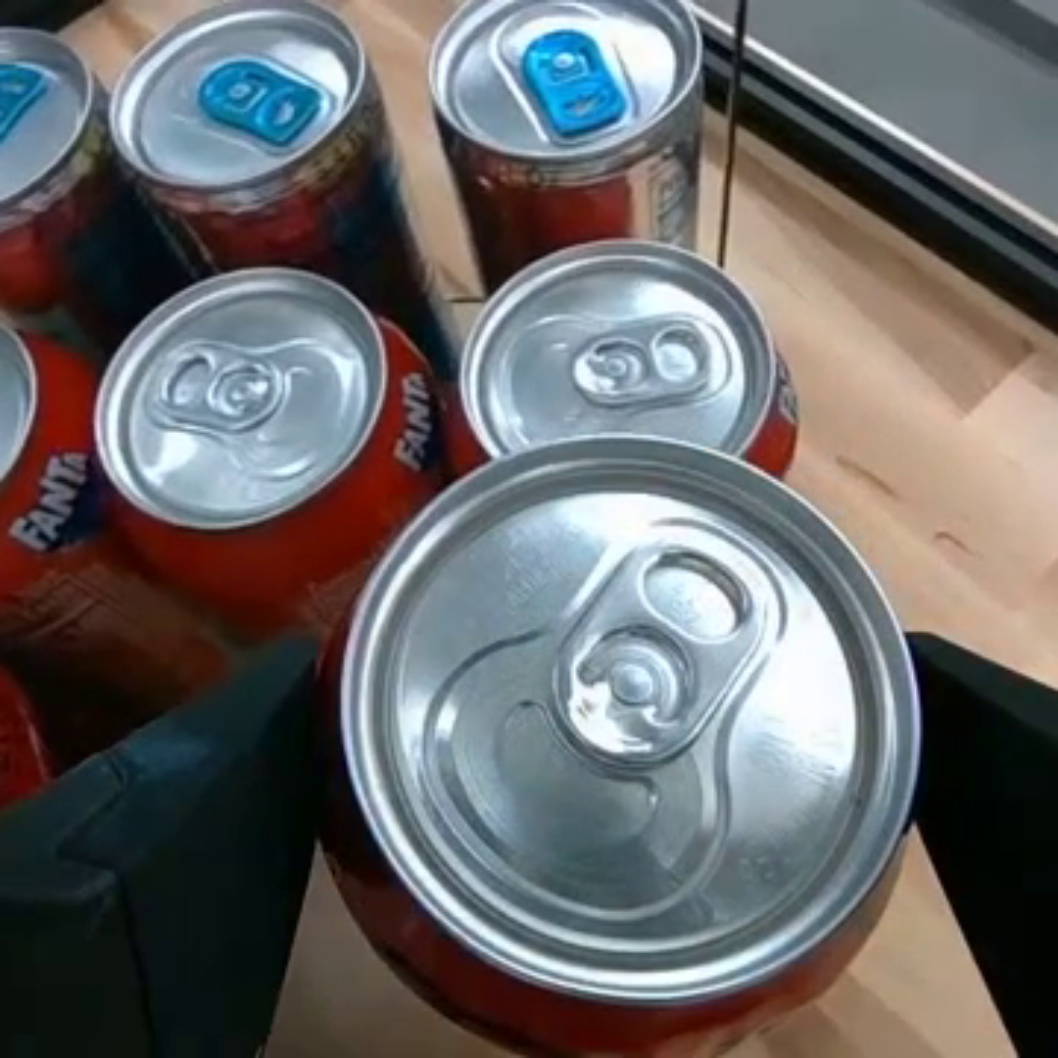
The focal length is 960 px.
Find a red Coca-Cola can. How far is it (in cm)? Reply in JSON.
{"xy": [627, 715], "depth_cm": 8.5}
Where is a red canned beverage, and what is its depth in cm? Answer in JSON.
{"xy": [268, 392], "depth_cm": 17.2}
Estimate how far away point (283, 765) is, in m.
0.086
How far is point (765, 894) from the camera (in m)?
0.081
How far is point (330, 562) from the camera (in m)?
0.170
